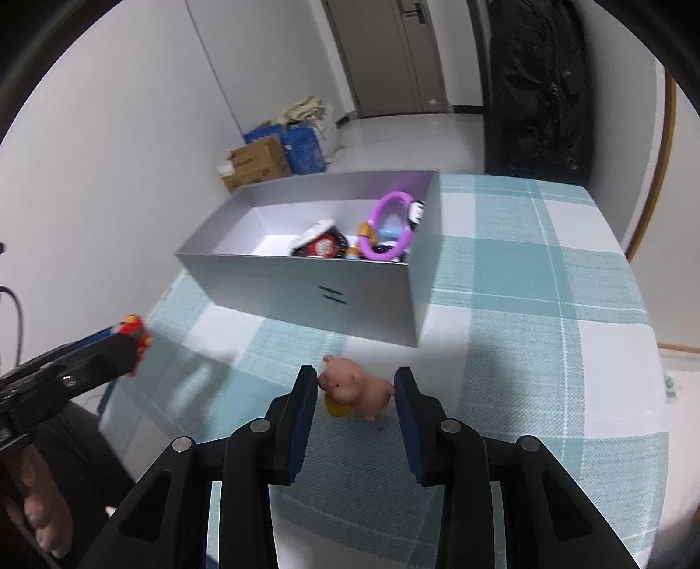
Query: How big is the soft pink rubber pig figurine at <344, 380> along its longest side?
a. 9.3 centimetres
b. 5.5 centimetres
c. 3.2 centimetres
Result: c
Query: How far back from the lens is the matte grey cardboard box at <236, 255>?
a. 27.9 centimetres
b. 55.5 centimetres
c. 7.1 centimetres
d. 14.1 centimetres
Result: d
